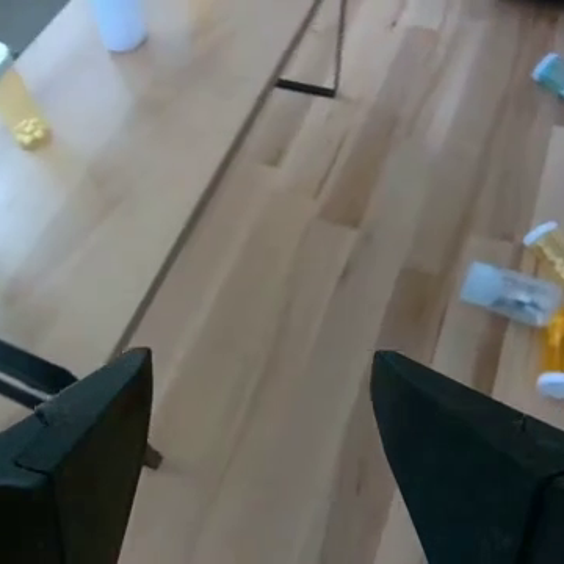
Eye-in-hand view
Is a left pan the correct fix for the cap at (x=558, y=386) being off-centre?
no
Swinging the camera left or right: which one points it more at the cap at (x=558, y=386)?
right
